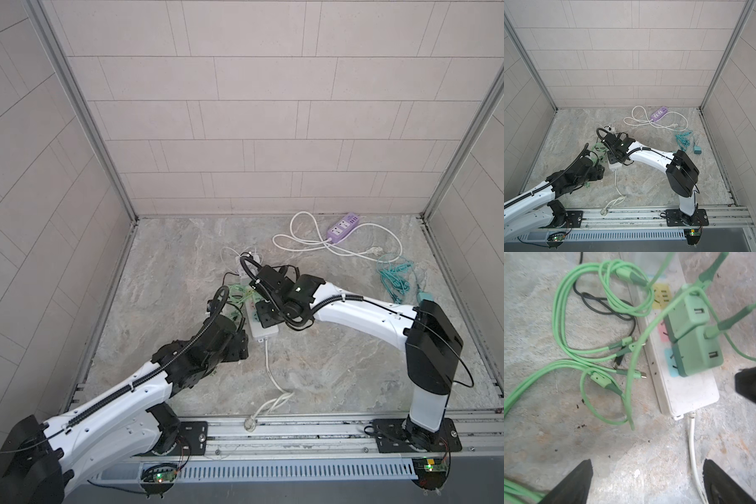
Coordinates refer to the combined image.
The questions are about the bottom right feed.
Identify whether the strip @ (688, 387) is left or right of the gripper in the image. right
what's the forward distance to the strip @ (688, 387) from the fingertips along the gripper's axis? 99 mm
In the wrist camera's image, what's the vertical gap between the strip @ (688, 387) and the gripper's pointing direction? up by 4 mm
